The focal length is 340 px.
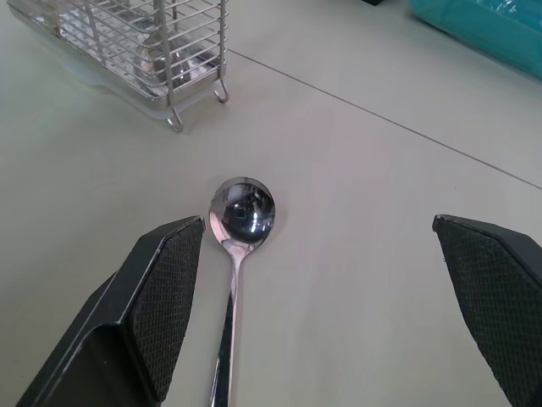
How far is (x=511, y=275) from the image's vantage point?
6.8 cm

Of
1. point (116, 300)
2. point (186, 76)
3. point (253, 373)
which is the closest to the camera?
point (116, 300)

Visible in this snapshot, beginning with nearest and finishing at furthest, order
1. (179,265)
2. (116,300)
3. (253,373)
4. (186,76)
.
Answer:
(116,300)
(179,265)
(253,373)
(186,76)

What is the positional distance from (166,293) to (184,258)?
15 millimetres

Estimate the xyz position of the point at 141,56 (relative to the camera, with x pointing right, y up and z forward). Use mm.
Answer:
(-95, 112, 253)

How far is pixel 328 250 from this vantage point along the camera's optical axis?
0.219 m

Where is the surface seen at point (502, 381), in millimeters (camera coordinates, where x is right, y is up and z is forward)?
(50, -38, 71)

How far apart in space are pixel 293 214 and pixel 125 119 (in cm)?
16.2

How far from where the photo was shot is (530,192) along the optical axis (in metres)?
0.300

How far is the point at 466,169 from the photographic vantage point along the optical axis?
306mm

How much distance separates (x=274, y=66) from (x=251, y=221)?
8.17 inches

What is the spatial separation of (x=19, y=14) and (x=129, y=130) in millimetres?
161

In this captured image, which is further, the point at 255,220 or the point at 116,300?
the point at 255,220

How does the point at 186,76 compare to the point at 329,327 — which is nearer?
the point at 329,327

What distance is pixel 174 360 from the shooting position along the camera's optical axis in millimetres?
75

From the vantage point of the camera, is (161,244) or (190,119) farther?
(190,119)

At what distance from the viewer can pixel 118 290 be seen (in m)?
0.063

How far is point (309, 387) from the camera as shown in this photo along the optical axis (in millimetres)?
169

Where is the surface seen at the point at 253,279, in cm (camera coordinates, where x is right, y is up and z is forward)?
(-0.8, -4.5, 20.0)

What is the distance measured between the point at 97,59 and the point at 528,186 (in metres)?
0.394

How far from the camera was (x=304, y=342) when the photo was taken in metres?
0.182

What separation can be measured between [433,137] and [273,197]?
7.70 inches

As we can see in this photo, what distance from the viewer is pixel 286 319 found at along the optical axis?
188 mm
